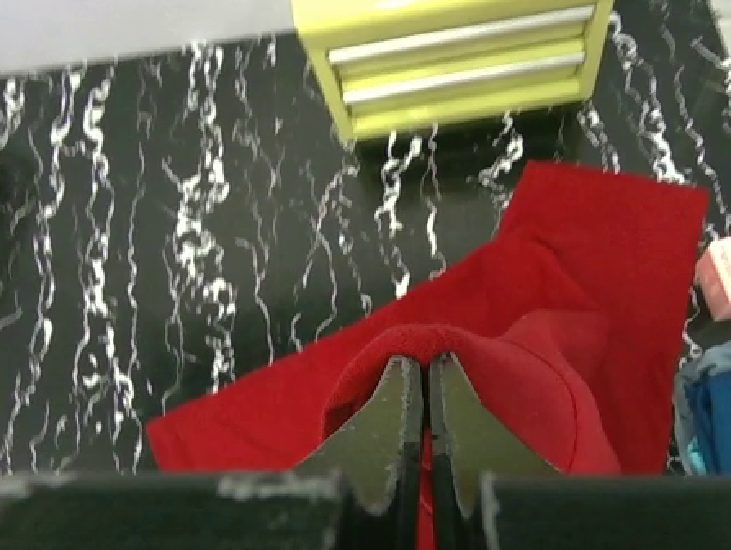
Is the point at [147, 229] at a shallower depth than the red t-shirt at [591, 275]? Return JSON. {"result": false}
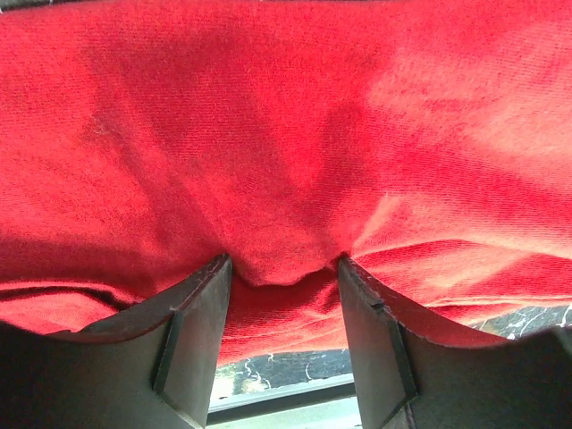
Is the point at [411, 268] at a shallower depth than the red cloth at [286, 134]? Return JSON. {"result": false}
